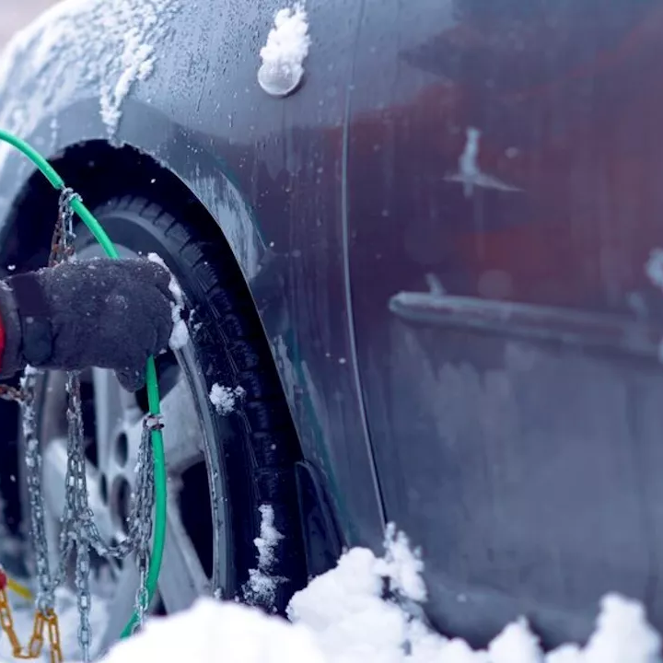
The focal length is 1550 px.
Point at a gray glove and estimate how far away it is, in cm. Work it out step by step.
Pixel: (86, 318)
Opposite edges: (4, 322), (171, 313)
Apparent size = √((171 - 4)² + (322 - 313)²) = 167 px
True size ≈ 19.3 cm
Depth = focal length · true size / apparent size = 1550 · 19.3 / 167 = 179.1 cm
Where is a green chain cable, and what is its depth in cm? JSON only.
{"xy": [151, 366], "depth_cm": 184.0}
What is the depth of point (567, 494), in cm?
143.3
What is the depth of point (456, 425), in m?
1.51
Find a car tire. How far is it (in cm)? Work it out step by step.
Pixel: (230, 433)
Opposite edges: (134, 196), (269, 610)
Apparent size = √((269 - 134)² + (610 - 196)²) = 435 px
True size ≈ 50.6 cm
Depth = focal length · true size / apparent size = 1550 · 50.6 / 435 = 180.3 cm
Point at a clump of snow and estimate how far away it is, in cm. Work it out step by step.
Pixel: (266, 559)
Opposite edges: (260, 604), (270, 505)
Apparent size = √((270 - 260)² + (604 - 505)²) = 100 px
True size ≈ 11.4 cm
Depth = focal length · true size / apparent size = 1550 · 11.4 / 100 = 176.7 cm
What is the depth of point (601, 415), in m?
1.40
